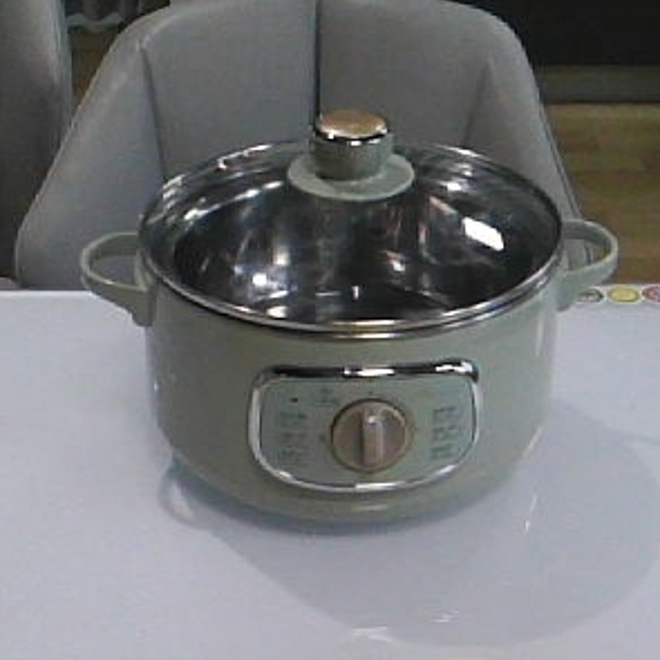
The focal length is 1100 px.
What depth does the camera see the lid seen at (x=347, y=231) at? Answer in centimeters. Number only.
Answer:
59.2
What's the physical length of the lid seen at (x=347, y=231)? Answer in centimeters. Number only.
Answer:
23.2
